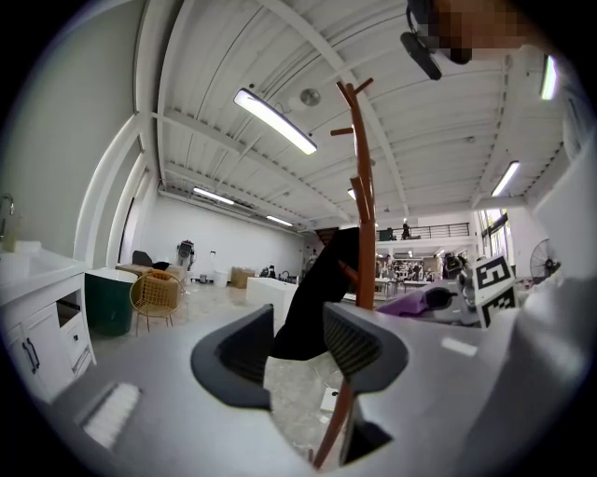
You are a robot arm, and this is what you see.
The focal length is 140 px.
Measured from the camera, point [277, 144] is 202 cm away.
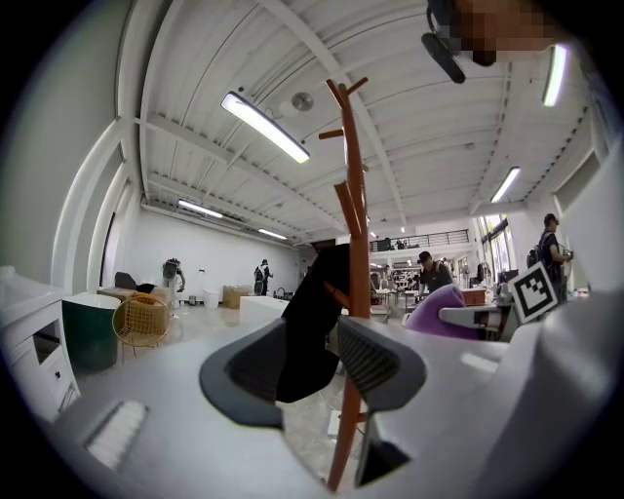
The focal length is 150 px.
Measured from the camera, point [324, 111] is 130 cm away.
